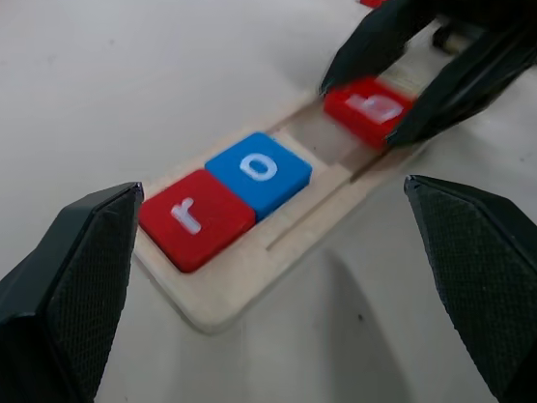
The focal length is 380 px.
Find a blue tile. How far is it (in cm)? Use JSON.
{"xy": [258, 168], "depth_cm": 14.4}
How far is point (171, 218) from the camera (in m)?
0.13
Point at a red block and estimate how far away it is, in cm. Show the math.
Location: (196, 216)
Endpoints: (158, 245), (228, 190)
Size in the image = √((228 − 158)² + (245 − 190)²) = 89 px
Real size ≈ 3.1 cm
Depth = focal length × real size / size in the image = 380 × 3.1 / 89 = 13.2 cm
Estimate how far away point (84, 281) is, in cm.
6.8
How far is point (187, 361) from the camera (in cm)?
10.4
